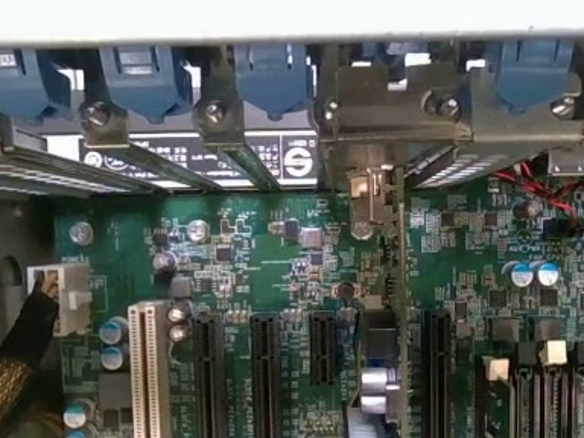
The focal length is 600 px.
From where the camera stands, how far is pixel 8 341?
0.158 meters

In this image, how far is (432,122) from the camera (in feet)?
0.351

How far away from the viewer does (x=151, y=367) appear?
8.01 inches

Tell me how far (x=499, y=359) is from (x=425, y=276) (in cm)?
3.9

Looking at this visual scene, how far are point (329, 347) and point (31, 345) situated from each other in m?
0.096

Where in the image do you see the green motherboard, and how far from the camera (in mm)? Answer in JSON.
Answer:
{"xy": [298, 274], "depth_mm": 216}

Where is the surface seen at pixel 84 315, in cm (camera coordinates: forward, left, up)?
(21.2, 7.3, -3.4)

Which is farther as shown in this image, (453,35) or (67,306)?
(67,306)

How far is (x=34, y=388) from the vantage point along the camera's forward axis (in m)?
0.203

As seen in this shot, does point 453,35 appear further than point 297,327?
No

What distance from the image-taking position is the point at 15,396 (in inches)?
5.98

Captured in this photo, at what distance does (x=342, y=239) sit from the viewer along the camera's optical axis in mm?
215

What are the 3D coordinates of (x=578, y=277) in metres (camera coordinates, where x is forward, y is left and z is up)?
(0.211, -0.105, -0.021)

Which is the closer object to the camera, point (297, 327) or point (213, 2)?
point (213, 2)

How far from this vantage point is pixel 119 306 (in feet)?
0.715

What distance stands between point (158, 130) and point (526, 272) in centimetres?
14.6

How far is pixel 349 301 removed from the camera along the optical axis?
214mm

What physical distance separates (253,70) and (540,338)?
16.3 cm
